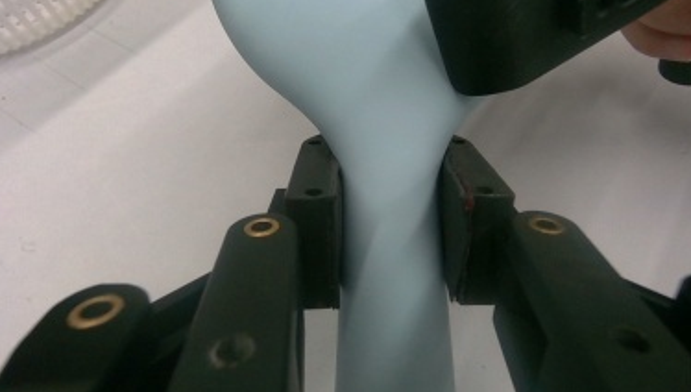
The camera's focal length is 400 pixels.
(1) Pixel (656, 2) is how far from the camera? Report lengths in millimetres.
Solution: 67
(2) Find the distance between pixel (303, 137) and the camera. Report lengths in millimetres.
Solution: 185
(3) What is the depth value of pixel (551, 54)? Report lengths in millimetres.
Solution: 70
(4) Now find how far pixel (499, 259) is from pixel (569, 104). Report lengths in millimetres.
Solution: 146
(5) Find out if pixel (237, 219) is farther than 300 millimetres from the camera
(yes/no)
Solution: no
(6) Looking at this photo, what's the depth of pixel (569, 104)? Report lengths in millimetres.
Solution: 189
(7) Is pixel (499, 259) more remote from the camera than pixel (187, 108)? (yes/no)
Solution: no
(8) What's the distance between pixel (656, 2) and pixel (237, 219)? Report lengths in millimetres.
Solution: 147
